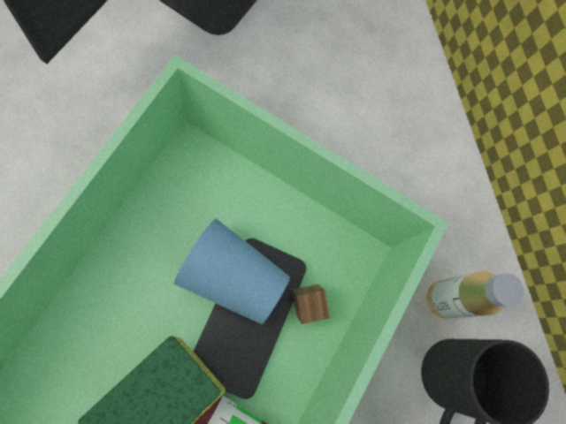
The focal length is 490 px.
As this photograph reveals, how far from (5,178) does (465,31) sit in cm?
76.9

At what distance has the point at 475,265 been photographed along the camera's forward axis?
578 millimetres

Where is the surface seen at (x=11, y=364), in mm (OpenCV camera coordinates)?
(-267, 150, 482)

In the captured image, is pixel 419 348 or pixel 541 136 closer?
pixel 419 348

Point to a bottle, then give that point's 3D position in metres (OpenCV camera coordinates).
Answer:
(474, 294), at (0.182, 0.078, 0.465)

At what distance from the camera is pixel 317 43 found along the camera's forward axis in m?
0.621

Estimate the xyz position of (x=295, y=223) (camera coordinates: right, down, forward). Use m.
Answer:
(0.015, 0.014, 0.557)

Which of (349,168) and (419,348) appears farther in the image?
(419,348)

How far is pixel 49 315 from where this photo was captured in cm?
49.7

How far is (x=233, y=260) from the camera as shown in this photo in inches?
18.28

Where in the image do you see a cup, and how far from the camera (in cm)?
(232,274), 46.1 cm

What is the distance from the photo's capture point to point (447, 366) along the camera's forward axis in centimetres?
48.5

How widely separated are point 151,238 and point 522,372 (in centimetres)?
40.1

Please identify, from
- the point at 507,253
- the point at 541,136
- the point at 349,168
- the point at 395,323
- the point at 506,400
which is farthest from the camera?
the point at 541,136

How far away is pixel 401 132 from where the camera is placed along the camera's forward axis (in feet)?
1.991

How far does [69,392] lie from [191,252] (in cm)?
19.0

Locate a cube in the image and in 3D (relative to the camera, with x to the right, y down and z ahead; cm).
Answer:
(310,304), at (2.9, 9.5, 50.2)

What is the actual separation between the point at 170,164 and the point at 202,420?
27.1 cm

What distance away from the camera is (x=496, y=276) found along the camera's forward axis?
44.4 centimetres

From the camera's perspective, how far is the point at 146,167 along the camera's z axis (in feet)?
1.761

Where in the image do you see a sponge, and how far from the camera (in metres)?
[159,389], 0.423 metres
